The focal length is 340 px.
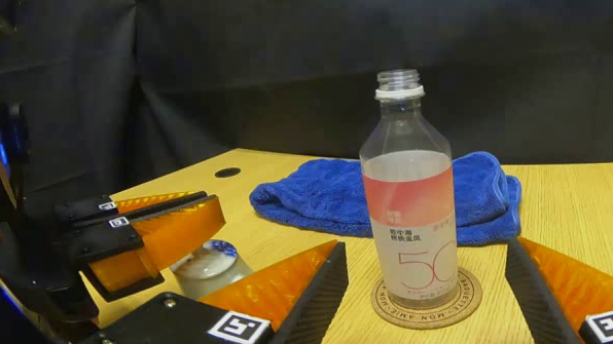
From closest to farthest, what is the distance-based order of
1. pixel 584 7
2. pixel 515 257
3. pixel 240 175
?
pixel 515 257
pixel 584 7
pixel 240 175

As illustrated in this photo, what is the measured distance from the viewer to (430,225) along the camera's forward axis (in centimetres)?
18.5

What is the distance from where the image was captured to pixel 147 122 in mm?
1176

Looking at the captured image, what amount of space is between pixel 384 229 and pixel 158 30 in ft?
3.816

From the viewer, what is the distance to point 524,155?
0.442 meters

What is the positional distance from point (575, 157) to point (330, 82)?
470 millimetres

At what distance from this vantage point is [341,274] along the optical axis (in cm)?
14.8

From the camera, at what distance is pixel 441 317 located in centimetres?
20.8

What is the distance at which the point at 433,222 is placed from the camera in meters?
0.184

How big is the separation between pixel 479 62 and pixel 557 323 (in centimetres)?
47.5

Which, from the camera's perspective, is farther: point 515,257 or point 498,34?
point 498,34

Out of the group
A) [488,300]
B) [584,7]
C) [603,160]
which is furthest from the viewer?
[603,160]

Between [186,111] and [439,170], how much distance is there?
0.982 meters

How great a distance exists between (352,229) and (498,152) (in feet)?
0.976

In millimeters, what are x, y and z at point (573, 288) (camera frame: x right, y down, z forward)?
(84, 53, 81)

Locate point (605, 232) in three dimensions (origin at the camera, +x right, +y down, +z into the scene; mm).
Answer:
(278, 90, 224)

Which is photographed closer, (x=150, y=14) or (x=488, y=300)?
(x=488, y=300)

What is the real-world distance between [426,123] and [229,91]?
730 mm

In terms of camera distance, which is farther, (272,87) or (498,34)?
(272,87)

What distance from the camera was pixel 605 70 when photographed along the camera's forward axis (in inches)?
11.86

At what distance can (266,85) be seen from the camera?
731 millimetres

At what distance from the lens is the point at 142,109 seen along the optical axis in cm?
116.9

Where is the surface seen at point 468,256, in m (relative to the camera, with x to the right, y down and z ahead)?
(0.140, 0.095, 0.272)
